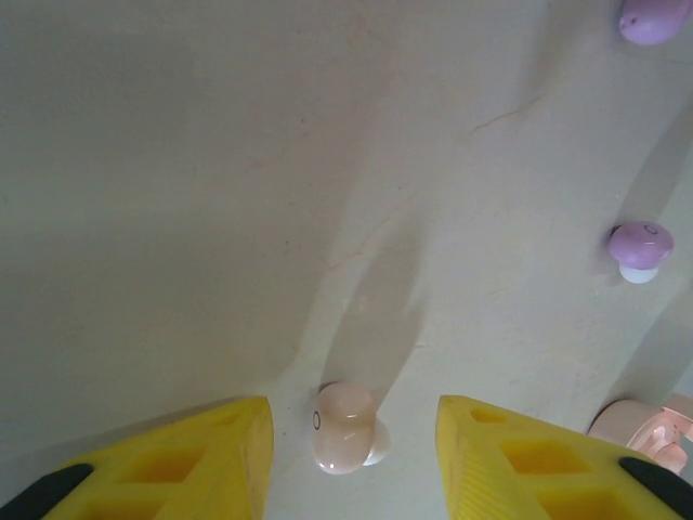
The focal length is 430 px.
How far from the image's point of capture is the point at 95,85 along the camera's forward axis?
0.207 feet

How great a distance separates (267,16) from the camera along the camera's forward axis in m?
0.072

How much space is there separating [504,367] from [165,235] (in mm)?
112

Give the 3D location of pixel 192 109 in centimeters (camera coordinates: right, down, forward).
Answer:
(-2.6, -2.5, 7.1)

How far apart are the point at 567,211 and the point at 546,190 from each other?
14 millimetres

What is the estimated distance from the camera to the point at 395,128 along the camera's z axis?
0.090m

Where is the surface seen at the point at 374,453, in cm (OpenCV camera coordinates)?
(0.7, 4.9, 10.7)

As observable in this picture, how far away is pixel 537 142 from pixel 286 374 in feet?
0.288

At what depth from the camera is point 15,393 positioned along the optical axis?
7.1 centimetres

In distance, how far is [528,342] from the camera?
141 mm

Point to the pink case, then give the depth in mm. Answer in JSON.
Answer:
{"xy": [648, 429], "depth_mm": 173}

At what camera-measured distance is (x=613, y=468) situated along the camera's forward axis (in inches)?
2.41

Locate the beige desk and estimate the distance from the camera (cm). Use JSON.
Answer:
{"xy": [162, 217], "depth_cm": 7.4}

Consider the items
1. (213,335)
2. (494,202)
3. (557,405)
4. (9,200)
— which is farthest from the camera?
(557,405)

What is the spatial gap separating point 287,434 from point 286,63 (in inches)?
3.24

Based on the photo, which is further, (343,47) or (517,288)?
(517,288)

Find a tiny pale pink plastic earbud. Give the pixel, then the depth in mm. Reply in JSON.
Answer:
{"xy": [344, 428], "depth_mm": 97}

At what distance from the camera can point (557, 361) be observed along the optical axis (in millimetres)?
153

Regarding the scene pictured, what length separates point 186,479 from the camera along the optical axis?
6.0 cm
